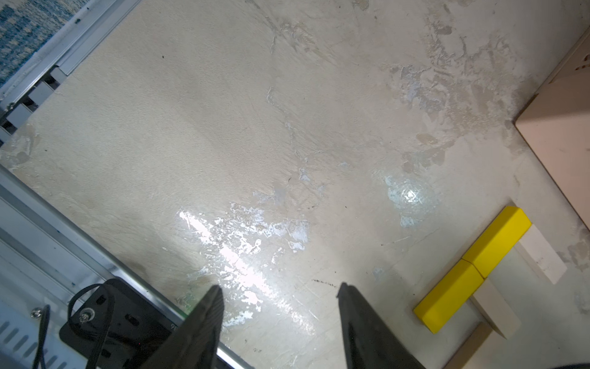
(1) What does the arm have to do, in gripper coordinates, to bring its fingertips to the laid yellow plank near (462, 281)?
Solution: Right 21 cm, down 13 cm, forward 11 cm
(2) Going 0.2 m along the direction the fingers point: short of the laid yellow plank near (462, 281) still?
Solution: No
